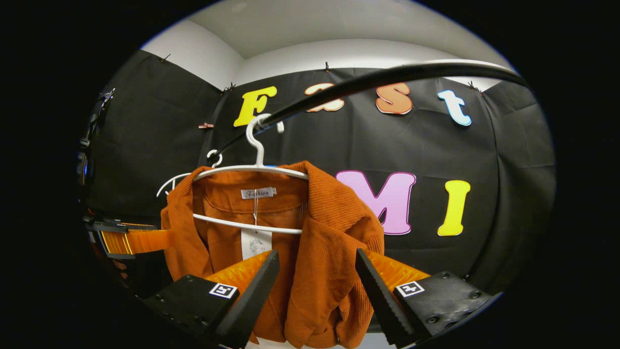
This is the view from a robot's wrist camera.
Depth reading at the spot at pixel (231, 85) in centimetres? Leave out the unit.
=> 102.6
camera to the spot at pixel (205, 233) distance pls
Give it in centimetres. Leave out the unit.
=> 23.5
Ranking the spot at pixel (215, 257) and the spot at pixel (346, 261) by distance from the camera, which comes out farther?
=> spot at pixel (215, 257)
